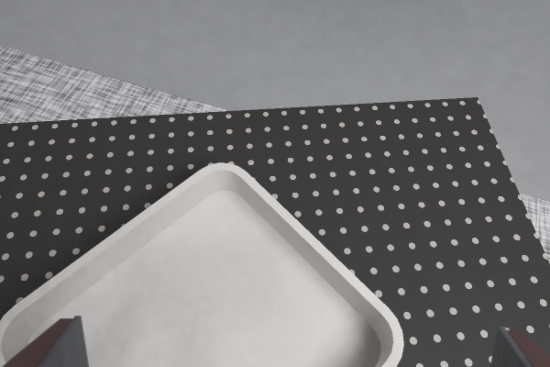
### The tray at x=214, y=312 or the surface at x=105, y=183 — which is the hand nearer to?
the tray

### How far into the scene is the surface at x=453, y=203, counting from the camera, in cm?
30.9 centimetres

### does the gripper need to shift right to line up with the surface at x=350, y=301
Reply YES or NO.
YES

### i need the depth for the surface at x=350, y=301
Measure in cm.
26.3 centimetres

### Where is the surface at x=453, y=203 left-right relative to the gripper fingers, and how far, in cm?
11.6 centimetres right

